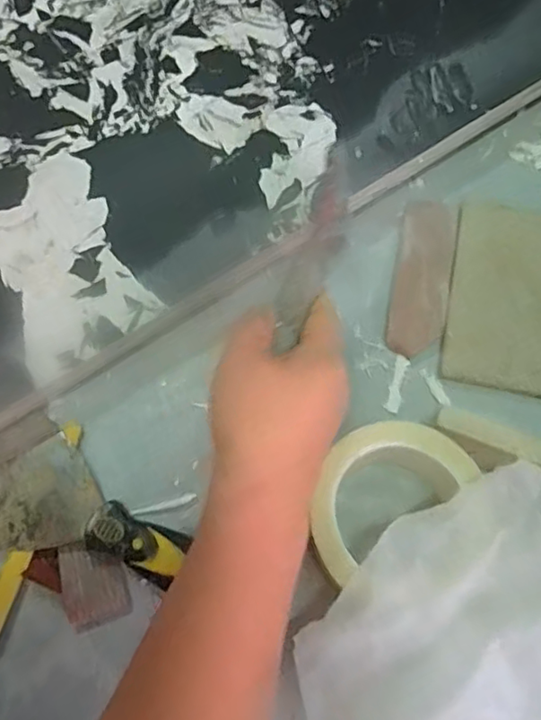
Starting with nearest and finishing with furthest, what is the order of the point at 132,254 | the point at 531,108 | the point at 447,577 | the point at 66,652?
the point at 447,577
the point at 66,652
the point at 132,254
the point at 531,108

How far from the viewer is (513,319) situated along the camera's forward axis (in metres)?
0.43

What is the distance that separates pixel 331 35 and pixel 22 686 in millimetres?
535

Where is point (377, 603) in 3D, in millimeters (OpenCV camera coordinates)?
(56, 127, 316)

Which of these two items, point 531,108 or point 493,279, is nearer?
point 493,279

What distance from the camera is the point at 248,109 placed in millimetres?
482

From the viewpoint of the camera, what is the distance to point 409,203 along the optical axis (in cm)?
48.1

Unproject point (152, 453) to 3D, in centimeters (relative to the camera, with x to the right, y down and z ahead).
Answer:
(-8.3, 6.5, 42.3)

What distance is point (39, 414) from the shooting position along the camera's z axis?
0.43 metres

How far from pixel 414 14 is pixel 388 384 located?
0.33m

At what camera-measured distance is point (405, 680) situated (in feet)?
1.00

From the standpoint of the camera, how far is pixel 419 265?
1.469 ft

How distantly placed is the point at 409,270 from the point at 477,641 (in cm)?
25.3

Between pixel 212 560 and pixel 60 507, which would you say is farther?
pixel 60 507

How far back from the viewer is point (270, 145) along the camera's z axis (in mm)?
465

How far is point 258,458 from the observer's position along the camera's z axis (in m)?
0.29

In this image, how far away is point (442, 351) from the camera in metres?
0.43

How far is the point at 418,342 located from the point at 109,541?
0.818 ft

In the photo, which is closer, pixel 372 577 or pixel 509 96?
pixel 372 577

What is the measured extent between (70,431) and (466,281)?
306 millimetres

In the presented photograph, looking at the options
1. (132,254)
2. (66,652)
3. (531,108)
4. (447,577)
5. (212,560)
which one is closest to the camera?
(212,560)

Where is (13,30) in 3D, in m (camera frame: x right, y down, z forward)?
(-0.232, -0.297, 0.531)

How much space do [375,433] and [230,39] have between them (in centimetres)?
36.8
